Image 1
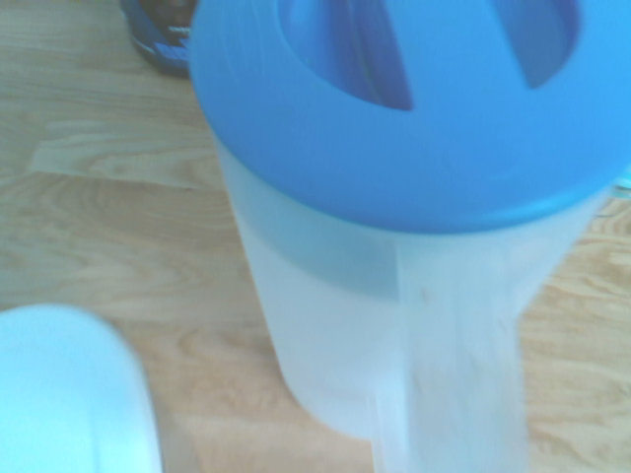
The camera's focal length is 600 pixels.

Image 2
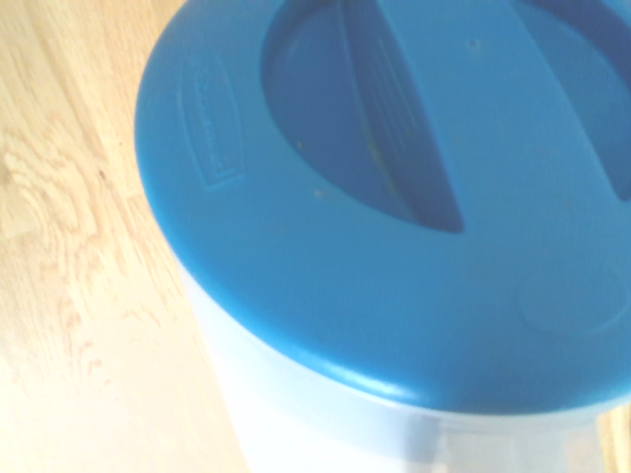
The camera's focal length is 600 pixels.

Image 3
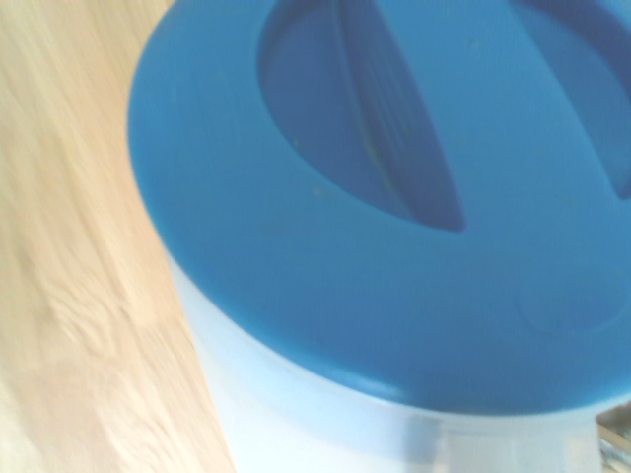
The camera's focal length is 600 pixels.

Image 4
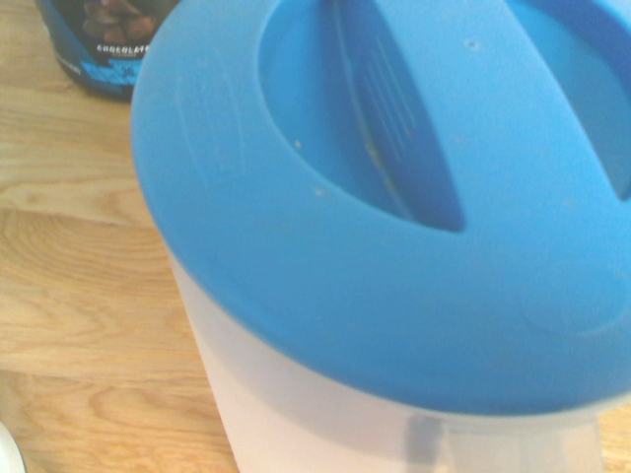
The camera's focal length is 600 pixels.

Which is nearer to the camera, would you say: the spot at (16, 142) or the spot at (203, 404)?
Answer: the spot at (203, 404)
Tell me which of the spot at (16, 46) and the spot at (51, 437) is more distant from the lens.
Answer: the spot at (16, 46)
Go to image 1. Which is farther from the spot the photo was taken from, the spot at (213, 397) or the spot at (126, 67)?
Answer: the spot at (126, 67)
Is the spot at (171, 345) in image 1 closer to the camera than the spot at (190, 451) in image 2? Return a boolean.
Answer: true
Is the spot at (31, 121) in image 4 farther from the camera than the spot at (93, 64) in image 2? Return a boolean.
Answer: true
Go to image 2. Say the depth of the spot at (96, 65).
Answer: 33 centimeters
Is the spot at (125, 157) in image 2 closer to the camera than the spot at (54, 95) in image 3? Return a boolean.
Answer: true
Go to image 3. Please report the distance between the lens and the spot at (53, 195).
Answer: 42 centimeters
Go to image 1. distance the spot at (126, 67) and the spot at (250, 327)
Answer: 24 centimeters
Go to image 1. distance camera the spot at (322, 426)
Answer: 34 centimeters
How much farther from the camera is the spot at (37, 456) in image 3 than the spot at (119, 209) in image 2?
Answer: 9 centimeters
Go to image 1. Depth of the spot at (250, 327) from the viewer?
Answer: 37 centimeters
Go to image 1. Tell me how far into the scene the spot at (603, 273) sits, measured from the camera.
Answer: 39 centimeters
